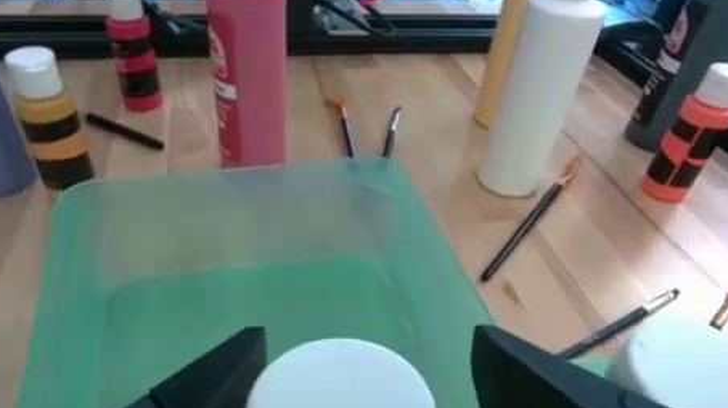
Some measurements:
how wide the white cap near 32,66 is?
approximately 25 millimetres
